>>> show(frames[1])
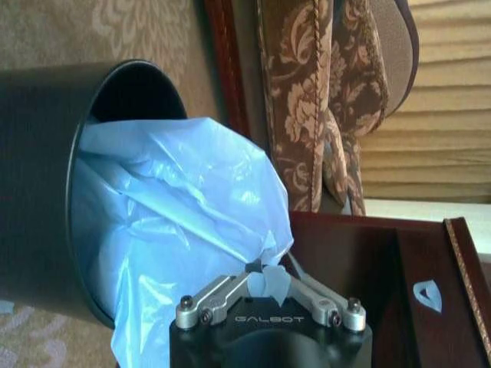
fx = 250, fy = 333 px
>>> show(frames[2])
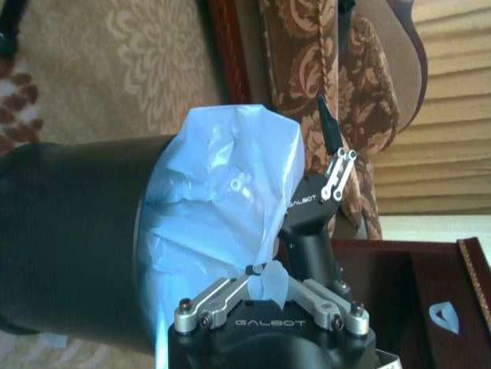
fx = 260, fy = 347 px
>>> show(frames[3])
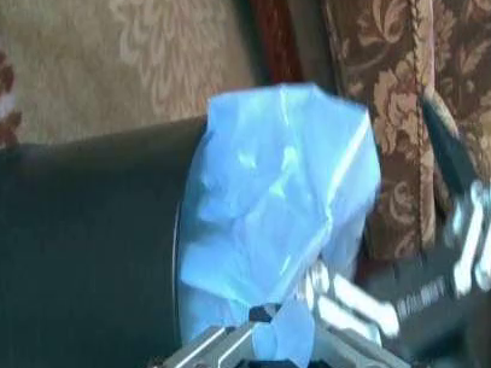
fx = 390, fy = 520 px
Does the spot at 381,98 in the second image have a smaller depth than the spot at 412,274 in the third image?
no
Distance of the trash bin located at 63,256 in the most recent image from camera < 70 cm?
yes
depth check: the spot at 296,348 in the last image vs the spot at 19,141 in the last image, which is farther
the spot at 19,141 in the last image
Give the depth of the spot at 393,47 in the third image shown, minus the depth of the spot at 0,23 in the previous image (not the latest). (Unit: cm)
49.4 cm
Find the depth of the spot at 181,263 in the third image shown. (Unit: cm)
28.8 cm
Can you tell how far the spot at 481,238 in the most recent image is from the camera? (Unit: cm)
24.4 cm
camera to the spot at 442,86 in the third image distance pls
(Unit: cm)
152.6 cm
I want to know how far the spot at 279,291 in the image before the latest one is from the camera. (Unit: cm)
16.1 cm
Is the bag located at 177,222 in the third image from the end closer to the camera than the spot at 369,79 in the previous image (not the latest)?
yes
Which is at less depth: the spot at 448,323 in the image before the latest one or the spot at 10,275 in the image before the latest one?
the spot at 10,275 in the image before the latest one
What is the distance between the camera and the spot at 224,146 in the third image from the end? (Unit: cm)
27.0 cm
